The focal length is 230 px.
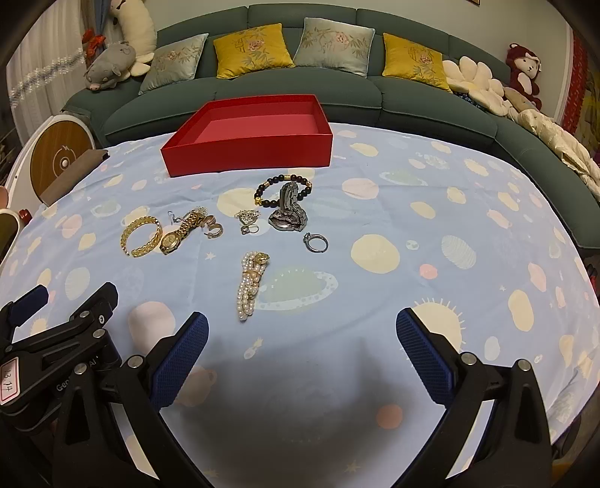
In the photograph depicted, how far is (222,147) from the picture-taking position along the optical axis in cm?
27.4

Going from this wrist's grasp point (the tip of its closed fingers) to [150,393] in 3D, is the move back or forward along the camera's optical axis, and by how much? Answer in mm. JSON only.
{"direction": "back", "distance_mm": 77}

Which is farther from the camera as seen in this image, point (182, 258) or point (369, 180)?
point (369, 180)

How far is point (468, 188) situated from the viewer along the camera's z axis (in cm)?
29.9

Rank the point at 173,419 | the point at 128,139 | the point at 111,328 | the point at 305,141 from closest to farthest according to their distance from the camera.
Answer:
the point at 173,419 → the point at 111,328 → the point at 305,141 → the point at 128,139

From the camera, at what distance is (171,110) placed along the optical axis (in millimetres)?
799

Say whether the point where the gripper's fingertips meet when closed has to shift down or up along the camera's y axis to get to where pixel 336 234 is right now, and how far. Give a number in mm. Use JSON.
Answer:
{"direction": "up", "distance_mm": 46}

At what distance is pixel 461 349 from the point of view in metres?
0.145

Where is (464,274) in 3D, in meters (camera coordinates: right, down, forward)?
(0.171, 0.033, 0.194)

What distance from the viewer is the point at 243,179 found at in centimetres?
28.3

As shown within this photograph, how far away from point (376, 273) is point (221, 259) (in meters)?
0.143

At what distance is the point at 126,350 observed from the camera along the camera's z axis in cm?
14.1

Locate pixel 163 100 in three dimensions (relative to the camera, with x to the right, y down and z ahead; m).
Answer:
(-0.650, -0.682, 0.799)

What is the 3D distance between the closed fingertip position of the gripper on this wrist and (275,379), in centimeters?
6.2

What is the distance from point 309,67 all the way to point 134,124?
96.7 cm

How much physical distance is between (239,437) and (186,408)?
0.142ft

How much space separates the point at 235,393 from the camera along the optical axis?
132 mm

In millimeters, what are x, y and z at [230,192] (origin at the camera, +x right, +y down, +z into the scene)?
(-86, -63, 271)

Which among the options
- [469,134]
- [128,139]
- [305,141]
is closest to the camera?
[305,141]

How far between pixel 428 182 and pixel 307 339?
28.4 cm

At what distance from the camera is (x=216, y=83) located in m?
0.867

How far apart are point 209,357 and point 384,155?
364 millimetres

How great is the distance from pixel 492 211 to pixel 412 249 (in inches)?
7.77

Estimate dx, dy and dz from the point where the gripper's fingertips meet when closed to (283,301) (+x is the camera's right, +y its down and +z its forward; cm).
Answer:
(-1.4, 1.0, 5.2)

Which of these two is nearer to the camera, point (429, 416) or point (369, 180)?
point (429, 416)

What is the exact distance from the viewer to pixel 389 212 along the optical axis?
25.2 centimetres

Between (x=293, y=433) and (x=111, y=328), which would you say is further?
(x=111, y=328)
